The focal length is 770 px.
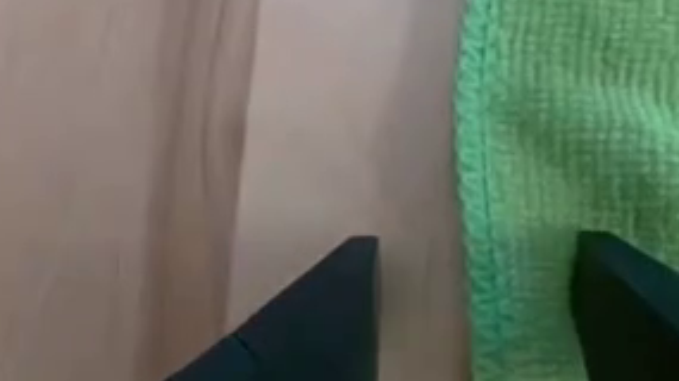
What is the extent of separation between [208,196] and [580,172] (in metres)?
0.05

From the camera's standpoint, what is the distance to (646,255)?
3.71 inches

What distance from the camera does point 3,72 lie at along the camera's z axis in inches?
4.57

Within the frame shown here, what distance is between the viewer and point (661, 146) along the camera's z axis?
10.6 centimetres

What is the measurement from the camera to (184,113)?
0.11 meters

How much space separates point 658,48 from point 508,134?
25 mm

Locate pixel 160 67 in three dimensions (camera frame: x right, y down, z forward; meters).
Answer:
(-0.026, -0.018, 0.114)

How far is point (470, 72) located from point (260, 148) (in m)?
0.03

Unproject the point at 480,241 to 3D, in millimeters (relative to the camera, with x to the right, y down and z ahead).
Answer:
(20, 7, 106)

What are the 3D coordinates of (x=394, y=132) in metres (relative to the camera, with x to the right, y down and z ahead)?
(0.008, -0.008, 0.109)

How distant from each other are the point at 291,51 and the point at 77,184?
0.117 feet

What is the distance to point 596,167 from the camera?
4.17 inches

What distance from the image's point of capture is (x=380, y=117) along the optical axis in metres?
0.11

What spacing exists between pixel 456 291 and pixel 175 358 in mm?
40

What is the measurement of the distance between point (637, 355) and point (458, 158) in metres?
0.04

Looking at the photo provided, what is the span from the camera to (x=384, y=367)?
107 mm

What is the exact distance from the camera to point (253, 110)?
11.2cm

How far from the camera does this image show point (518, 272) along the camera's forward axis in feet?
0.35
